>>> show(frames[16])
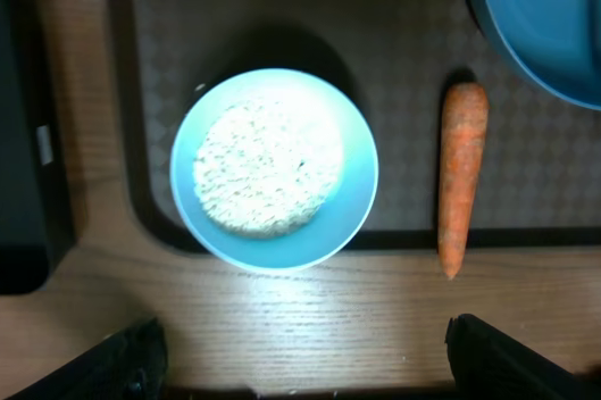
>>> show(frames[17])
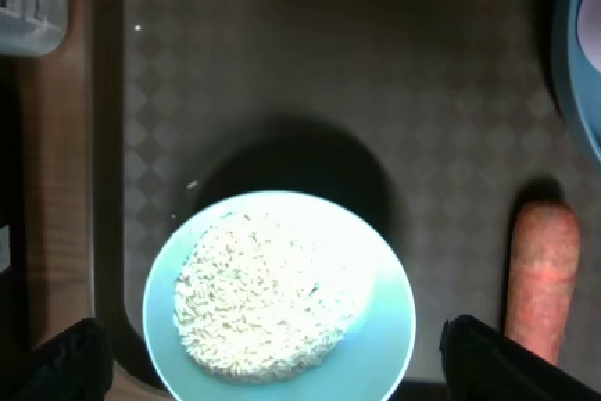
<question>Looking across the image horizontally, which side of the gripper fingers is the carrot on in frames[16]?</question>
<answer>right</answer>
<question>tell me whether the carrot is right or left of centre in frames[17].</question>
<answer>right</answer>
